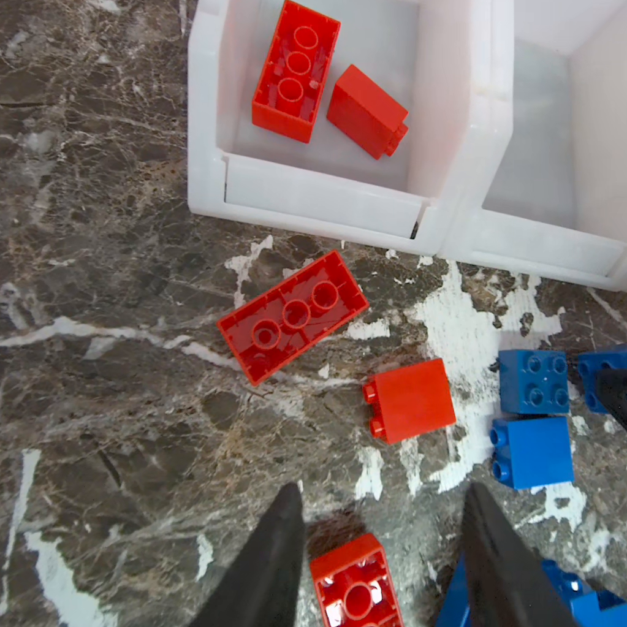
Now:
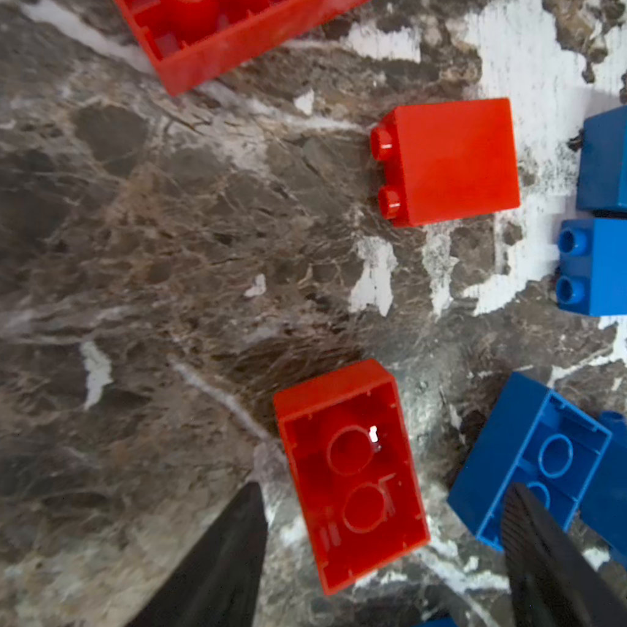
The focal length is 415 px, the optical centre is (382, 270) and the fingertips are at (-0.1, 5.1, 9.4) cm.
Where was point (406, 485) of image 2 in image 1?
[397, 626]
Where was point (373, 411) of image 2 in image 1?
[372, 571]
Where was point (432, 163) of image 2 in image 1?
[398, 404]
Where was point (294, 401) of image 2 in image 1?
[321, 567]
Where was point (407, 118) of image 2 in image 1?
[382, 380]
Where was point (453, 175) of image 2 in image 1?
[412, 410]
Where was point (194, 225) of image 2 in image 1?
[262, 454]
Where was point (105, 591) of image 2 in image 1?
out of view
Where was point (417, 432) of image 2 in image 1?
[405, 585]
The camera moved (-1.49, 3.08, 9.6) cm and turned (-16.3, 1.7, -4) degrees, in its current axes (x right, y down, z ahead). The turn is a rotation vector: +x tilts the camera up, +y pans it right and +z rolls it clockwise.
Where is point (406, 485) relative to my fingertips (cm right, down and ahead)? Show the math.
In image 1: (397, 626)
Lens distortion: small, but non-square pixels can throw off triangulation
Depth by eye ≈ 11.6 cm
Right of the camera ≈ 0.7 cm
Down from the camera ≈ 5.6 cm
From the fingertips = (right, down, depth) − fingertips = (0.7, 5.6, 11.6) − (-0.1, 5.1, 9.4) = (0.8, 0.5, 2.2) cm
Between the fingers? no
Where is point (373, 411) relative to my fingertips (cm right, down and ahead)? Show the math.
In image 1: (372, 571)
Lens distortion: small
Without the rotation = (372, 571) rotated by (16.3, -1.7, 4) degrees = (348, 417)
Shift in x = 348 − 373 = -25 px
Pixels from centre = 348 − 382 = -34 px
Depth = (focal length × move right − pixels from centre × move ahead) ÷ shift = (415 × (-1.49) − (-34) × 9.6) ÷ (-25) = (-618.35 − (-326.4)) ÷ (-25) = -291.95 ÷ (-25) = 11.7 cm
Right of the camera ≈ -0.2 cm
Down from the camera ≈ 3.7 cm
From the fingertips = (right, down, depth) − fingertips = (-0.2, 3.7, 11.7) − (-0.1, 5.1, 9.4) = (-0.1, -1.4, 2.3) cm
Between the fingers? no
